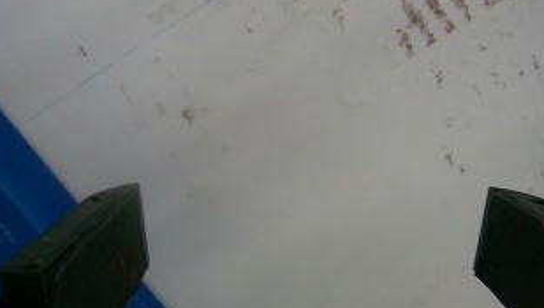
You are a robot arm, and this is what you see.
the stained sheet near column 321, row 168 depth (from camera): 22.2 cm
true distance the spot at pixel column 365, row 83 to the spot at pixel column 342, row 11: 4.0 cm
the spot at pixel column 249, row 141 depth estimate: 21.6 cm
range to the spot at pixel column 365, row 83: 21.6 cm
